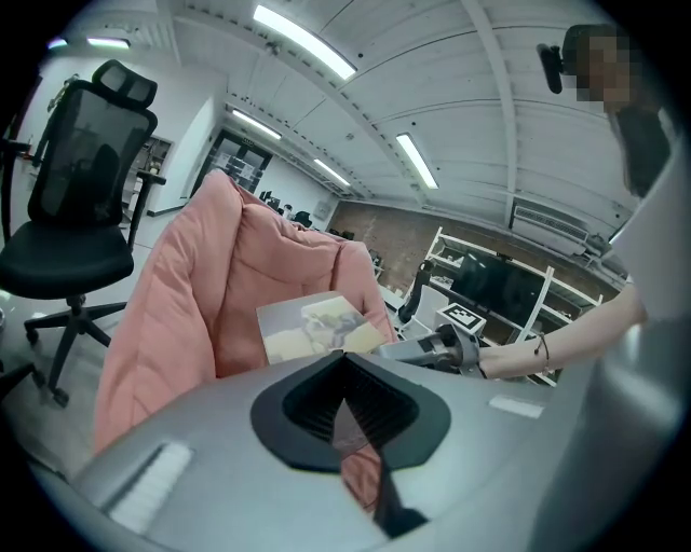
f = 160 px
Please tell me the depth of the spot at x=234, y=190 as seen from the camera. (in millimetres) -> 384 mm
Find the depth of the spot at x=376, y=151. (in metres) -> 2.920 m
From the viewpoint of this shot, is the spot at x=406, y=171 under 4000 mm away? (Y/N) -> Y
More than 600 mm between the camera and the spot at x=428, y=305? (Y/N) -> Y
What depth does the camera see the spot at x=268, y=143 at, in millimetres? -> 3775 mm
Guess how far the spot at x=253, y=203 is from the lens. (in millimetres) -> 447 mm
